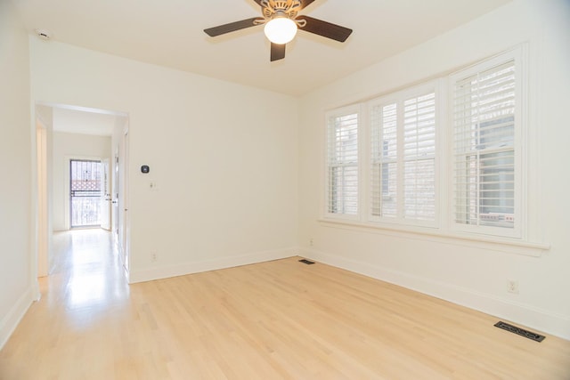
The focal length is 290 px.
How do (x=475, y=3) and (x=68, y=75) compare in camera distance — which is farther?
(x=68, y=75)

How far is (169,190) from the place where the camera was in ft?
12.8

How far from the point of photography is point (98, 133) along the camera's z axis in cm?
855

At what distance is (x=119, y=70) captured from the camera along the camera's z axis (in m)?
3.55

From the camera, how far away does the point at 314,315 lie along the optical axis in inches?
107

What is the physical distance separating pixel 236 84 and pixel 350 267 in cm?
323

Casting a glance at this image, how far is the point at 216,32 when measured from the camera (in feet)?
7.37

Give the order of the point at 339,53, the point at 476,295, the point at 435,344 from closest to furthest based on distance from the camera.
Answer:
1. the point at 435,344
2. the point at 476,295
3. the point at 339,53

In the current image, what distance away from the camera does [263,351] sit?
6.91ft

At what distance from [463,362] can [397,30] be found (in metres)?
2.99

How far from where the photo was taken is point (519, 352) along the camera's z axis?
207cm

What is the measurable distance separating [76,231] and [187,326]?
7527 mm

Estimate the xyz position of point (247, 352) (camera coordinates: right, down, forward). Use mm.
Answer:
(-275, 1185, 2096)

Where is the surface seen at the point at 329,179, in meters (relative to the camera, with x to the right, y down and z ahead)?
(0.70, -0.17, 4.60)

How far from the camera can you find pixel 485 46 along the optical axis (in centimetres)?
271

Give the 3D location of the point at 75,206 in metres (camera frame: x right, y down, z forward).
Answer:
(-6.38, 0.49, 8.77)

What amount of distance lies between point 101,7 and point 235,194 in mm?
2702

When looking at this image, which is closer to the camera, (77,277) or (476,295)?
(476,295)

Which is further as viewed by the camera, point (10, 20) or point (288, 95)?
point (288, 95)

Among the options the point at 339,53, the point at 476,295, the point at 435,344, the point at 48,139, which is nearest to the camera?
the point at 435,344

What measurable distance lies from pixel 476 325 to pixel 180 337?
2493 millimetres

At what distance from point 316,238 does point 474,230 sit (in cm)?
238

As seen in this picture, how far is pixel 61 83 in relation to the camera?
10.5 feet
